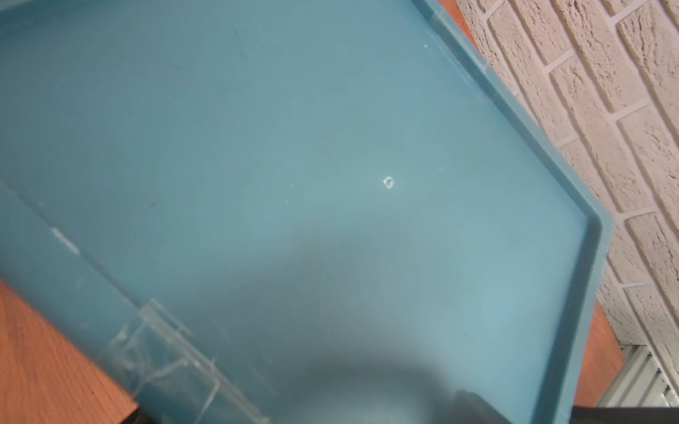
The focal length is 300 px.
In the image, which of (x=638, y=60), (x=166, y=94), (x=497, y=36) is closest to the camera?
(x=166, y=94)

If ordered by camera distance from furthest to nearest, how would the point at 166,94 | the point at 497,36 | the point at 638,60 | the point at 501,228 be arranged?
1. the point at 497,36
2. the point at 638,60
3. the point at 501,228
4. the point at 166,94

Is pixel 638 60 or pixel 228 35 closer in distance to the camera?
pixel 228 35

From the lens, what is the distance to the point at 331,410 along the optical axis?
75 millimetres

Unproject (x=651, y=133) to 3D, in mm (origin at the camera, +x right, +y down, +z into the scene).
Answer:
(458, -106, 500)

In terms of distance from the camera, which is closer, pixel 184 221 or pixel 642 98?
pixel 184 221

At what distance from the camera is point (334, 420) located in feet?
0.24

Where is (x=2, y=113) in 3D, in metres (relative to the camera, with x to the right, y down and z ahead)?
(-0.082, -0.022, 0.068)

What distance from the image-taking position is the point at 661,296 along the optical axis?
21.08 inches

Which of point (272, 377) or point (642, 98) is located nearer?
point (272, 377)

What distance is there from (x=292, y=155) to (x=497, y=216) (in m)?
0.09

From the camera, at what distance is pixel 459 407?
99 mm

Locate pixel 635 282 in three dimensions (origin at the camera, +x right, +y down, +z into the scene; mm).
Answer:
(501, 115, 555)

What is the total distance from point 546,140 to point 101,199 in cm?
18.0

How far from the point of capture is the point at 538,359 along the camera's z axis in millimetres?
116

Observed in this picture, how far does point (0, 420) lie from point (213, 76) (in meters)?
0.29

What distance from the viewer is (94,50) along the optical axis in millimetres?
82

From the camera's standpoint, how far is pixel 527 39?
23.21 inches

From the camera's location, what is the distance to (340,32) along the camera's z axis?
0.420 ft

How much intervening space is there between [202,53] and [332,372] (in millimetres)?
99

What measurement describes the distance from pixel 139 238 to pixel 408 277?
81mm

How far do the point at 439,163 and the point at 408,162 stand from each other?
15 mm

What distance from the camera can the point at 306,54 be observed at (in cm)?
11.6
